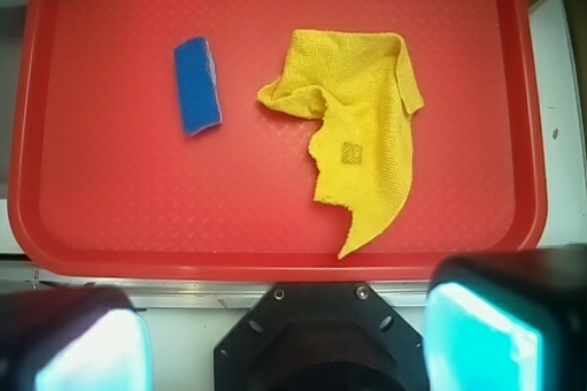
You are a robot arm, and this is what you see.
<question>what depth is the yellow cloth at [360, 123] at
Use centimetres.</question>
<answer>28.2 cm</answer>
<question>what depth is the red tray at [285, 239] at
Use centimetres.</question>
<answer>28.4 cm</answer>
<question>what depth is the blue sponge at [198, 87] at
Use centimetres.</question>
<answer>28.0 cm</answer>
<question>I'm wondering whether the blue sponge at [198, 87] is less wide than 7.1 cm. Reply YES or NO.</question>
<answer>YES</answer>
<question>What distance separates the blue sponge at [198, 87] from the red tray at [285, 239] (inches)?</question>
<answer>5.1 in</answer>
